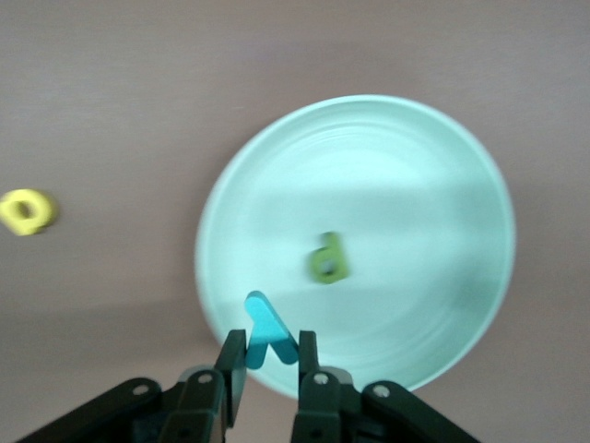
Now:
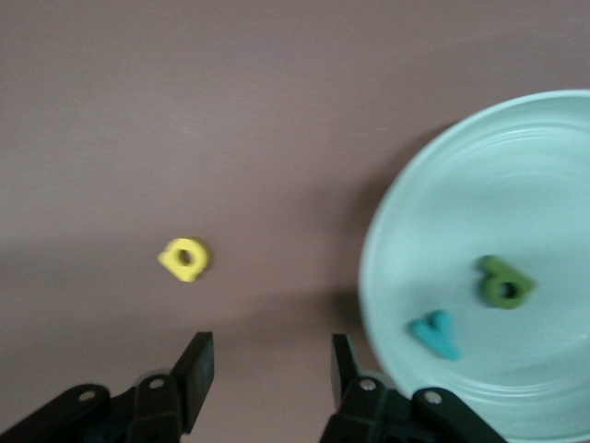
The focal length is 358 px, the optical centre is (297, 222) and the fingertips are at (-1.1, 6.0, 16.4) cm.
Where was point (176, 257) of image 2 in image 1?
[14, 210]
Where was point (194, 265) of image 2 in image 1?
[35, 218]
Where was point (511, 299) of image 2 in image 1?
[331, 276]
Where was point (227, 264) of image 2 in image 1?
[72, 220]
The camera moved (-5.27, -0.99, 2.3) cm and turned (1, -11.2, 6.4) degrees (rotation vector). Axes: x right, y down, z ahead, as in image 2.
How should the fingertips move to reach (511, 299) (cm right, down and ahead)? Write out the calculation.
Same point in image 1: (331, 276)
Lens distortion: small
With the camera's turn undone = (331, 276) rotated by (-1, 11.2, -6.4) degrees = (411, 276)
Parallax in x = 411 - 511 = -100 px
Pixels from centre = 411 - 297 = 114 px
Depth = (focal length · move right - pixels from centre · move ahead) / parallax = (358 · (-5.27) - 114 · 2.3) / (-100) = (-1886.66 - 262.2) / (-100) = -2148.86 / (-100) = 21.5 cm
Right of the camera ≈ 13.0 cm
Down from the camera ≈ 4.6 cm
From the fingertips = (right, down, depth) - fingertips = (13.0, 4.6, 21.5) - (-1.1, 6.0, 16.4) = (14.1, -1.4, 5.1) cm
Between the fingers? no
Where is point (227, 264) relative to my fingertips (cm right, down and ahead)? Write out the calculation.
Same point in image 1: (72, 220)
Lens distortion: small
With the camera's turn undone = (72, 220) rotated by (-1, 11.2, -6.4) degrees = (161, 245)
Parallax in x = 161 - 227 = -66 px
Pixels from centre = 161 - 297 = -136 px
Depth = (focal length · move right - pixels from centre · move ahead) / parallax = (358 · (-5.27) - (-136) · 2.3) / (-66) = (-1886.66 - (-312.8)) / (-66) = -1573.86 / (-66) = 23.8 cm
Right of the camera = (x - centre x) · depth / focal length = (227 - 297) · 23.8 / 358 = -4.7 cm
Down from the camera = (y - centre y) · depth / focal length = (264 - 222) · 23.8 / 358 = 2.8 cm
From the fingertips = (right, down, depth) - fingertips = (-4.7, 2.8, 23.8) - (-1.1, 6.0, 16.4) = (-3.6, -3.2, 7.4) cm
Between the fingers? no
